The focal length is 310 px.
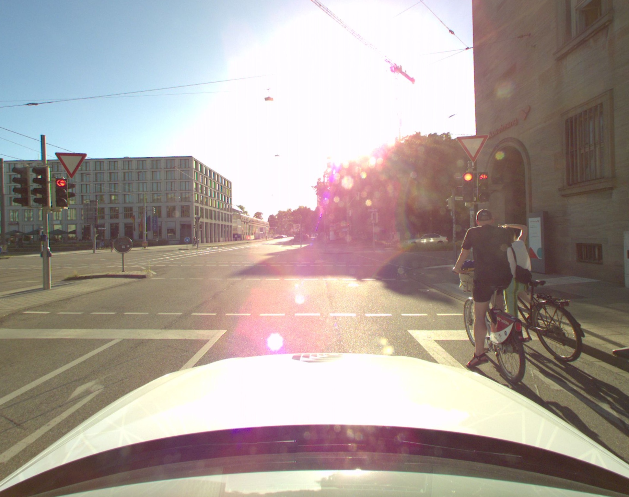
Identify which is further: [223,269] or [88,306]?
[223,269]

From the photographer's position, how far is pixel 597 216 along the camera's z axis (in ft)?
27.3

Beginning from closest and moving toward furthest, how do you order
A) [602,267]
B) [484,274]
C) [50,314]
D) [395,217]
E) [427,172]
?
[484,274], [50,314], [602,267], [427,172], [395,217]

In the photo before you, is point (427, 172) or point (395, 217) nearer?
point (427, 172)

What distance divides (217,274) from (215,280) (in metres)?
1.82

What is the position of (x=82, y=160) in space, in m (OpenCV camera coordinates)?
(-6.67, -2.48, 8.88)

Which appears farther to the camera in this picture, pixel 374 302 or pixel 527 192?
pixel 527 192

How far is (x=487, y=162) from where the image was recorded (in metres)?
13.4

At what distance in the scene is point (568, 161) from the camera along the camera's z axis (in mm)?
9149

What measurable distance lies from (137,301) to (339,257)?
14.7m

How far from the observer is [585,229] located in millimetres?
8738

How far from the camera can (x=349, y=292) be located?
28.7 feet

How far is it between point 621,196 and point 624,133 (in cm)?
148

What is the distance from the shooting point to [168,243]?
250ft

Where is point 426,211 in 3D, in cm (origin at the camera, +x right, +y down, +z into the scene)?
(1750, -580, 4898)

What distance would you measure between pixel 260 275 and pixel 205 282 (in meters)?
2.43

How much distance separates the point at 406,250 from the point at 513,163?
11565mm

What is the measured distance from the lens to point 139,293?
8.58 meters

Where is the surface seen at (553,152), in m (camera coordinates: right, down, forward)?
(7.44, -2.95, 9.70)

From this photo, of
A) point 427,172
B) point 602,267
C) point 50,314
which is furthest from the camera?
point 427,172

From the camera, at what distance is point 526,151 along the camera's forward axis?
35.8 ft

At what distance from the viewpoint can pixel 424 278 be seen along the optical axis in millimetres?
11289

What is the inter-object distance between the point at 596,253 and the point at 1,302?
15112 mm
